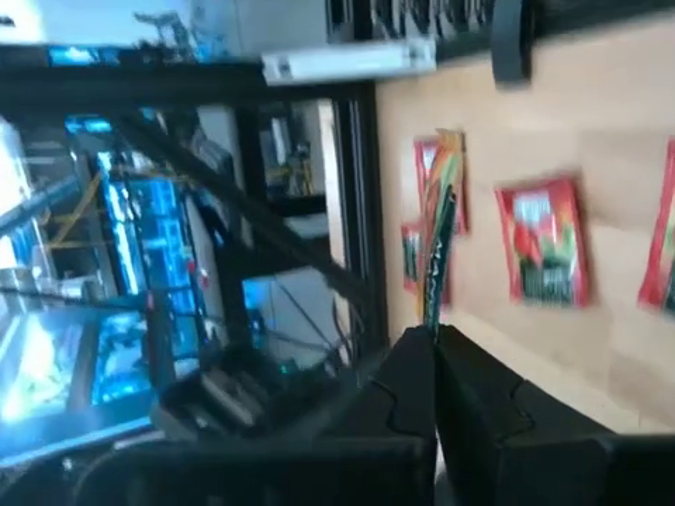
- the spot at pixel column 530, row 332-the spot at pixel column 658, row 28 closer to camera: the spot at pixel column 658, row 28
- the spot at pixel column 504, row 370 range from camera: 7.5 centimeters
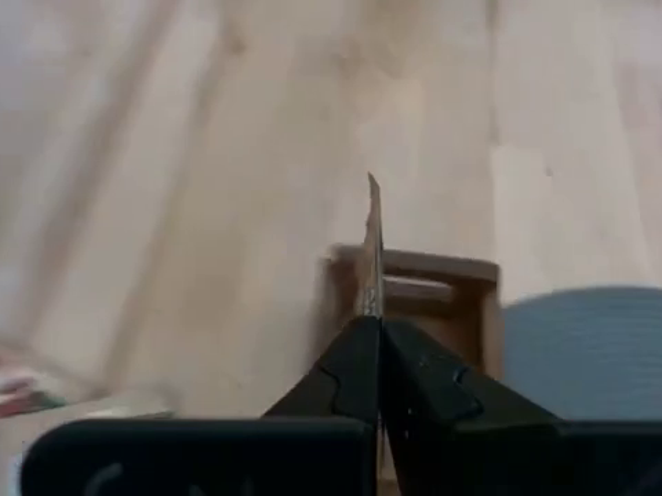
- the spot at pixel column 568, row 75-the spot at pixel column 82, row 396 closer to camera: the spot at pixel column 82, row 396
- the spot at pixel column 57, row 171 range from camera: 26.8 centimeters
